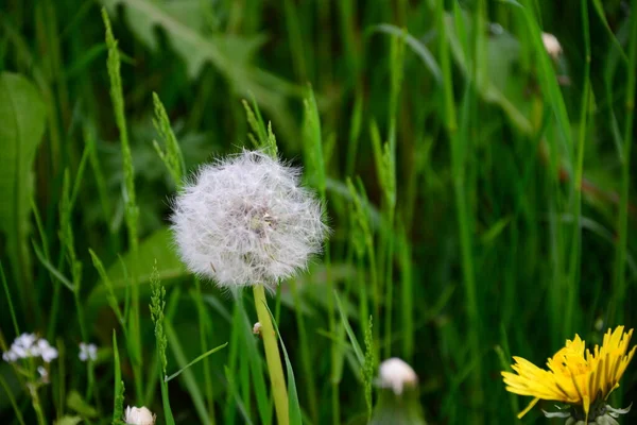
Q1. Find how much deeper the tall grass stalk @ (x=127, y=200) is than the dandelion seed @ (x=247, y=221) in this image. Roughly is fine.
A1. 6 centimetres

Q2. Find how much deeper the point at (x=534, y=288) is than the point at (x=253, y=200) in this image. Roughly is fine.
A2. 16 centimetres

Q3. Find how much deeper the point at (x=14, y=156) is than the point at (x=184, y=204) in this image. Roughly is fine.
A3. 11 centimetres

